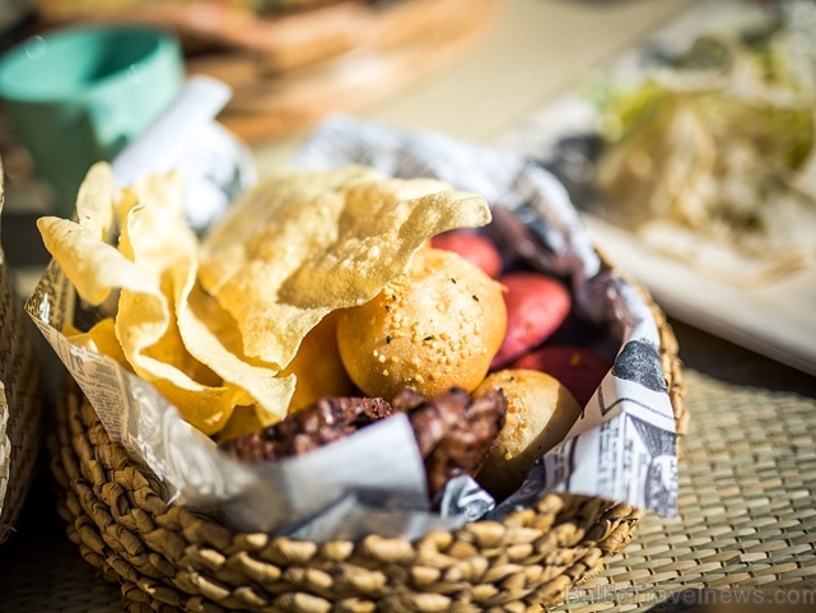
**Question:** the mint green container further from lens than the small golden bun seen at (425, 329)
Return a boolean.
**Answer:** true

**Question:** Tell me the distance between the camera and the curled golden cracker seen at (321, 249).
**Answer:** approximately 40.4 cm

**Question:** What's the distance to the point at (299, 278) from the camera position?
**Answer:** approximately 39.5 cm

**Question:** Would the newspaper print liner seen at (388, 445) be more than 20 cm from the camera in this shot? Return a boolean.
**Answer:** true

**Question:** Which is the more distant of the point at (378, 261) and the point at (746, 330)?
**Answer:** the point at (746, 330)

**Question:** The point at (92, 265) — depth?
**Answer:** approximately 33.6 cm

